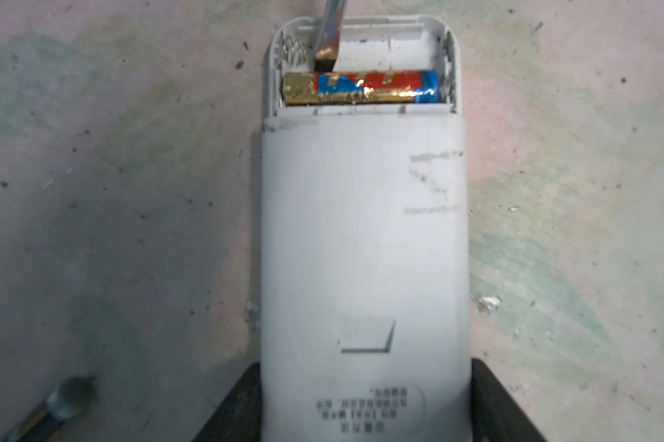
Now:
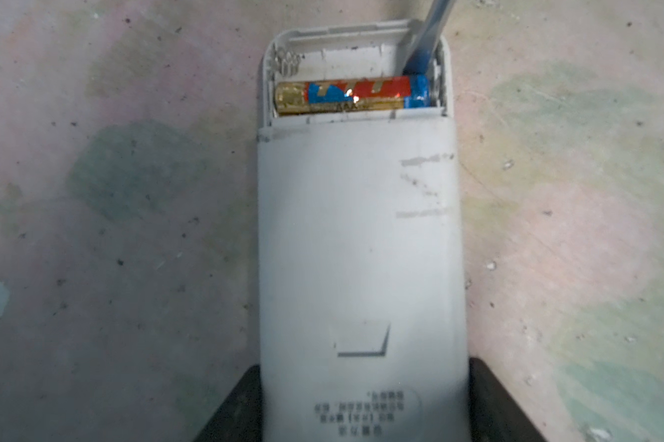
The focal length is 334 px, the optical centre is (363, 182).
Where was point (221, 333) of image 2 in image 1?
[117, 246]
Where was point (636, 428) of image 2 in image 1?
[524, 292]
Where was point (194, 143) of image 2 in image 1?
[82, 54]
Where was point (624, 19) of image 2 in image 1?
out of view
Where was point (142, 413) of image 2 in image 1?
[34, 340]
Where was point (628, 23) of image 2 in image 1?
out of view
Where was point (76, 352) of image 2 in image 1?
out of view
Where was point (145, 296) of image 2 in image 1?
[34, 216]
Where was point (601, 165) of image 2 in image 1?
[479, 51]
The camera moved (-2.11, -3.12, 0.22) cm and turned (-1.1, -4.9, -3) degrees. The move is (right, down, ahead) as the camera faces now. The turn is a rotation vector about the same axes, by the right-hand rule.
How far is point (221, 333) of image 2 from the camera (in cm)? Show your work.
In image 1: (117, 246)
Lens distortion: small, but non-square pixels can throw off triangulation
Estimated depth ≈ 10.2 cm
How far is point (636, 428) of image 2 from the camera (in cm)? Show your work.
In image 1: (524, 292)
Lens distortion: small, but non-square pixels can throw off triangulation
Estimated depth ≈ 8.9 cm
